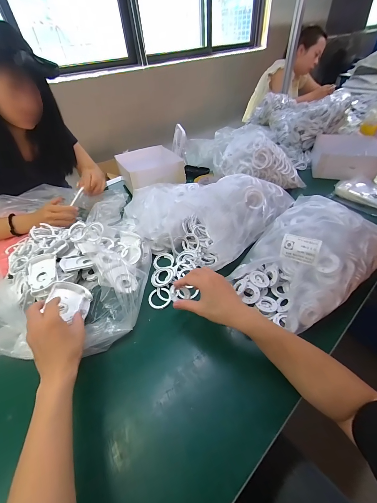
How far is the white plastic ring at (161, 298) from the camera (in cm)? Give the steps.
Edge pixels: (148, 298), (171, 298)
Physical size ≈ 5.3 cm
Size in the image = 171 − 148 = 23 px
Focal length ≈ 220 px
Distance = focal length × physical size / size in the image = 220 × 5.3 / 23 = 50.7 cm
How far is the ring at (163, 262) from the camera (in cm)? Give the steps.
Edge pixels: (153, 261), (174, 261)
Physical size ≈ 5.6 cm
Size in the image = 174 − 153 = 21 px
Distance = focal length × physical size / size in the image = 220 × 5.6 / 21 = 58.7 cm
